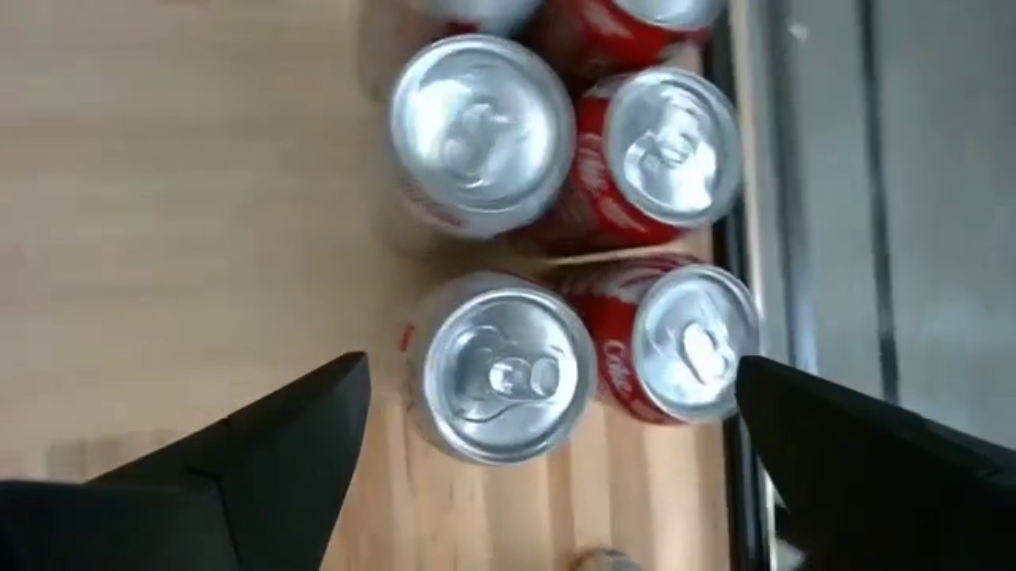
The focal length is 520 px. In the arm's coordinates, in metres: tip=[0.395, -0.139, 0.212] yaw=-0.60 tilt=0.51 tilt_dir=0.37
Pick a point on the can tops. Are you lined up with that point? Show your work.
Can tops: pixel (507, 368)
Where the gripper would land: (503, 353)
Offset right in the image ≈ 0.001 m
Offset up in the image ≈ -0.004 m
Image right, in the arm's axes = (cos(yaw), sin(yaw)) = (cos(-0.60), sin(-0.60)) = (0.825, -0.565)
Image up, in the arm's axes = (-sin(yaw), cos(yaw)) = (0.565, 0.825)
Move = offset right × image right + offset up × image up = 0.001 × (0.825, -0.565) + (-0.004) × (0.565, 0.825) = (-0.001, -0.004) m
Target = tip + move = (0.395, -0.139) + (-0.001, -0.004) = (0.394, -0.143) m
Length of the move = √((-0.001)² + (-0.004)²) = 0.004 m
Lined up (within 0.02 m)? 0.004 < 0.02, so yes
